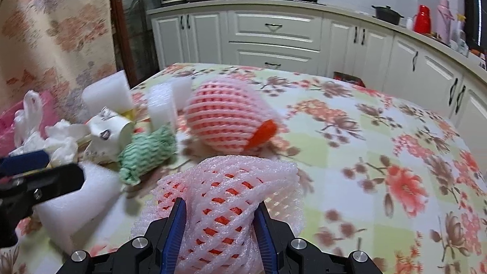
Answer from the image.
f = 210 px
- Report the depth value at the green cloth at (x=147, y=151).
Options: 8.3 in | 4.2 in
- 8.3 in
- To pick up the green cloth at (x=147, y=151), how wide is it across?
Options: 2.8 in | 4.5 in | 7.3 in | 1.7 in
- 1.7 in
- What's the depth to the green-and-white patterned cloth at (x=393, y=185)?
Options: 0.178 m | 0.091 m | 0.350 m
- 0.178 m
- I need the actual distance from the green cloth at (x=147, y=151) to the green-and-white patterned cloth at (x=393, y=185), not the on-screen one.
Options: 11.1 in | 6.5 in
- 11.1 in
